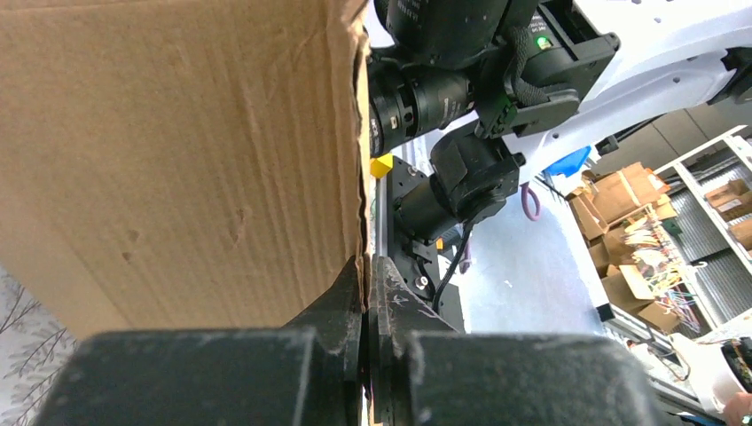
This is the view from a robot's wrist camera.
the box located at (628,188) - width = 0.50 meters
the box located at (628,188) camera distance = 3.01 meters
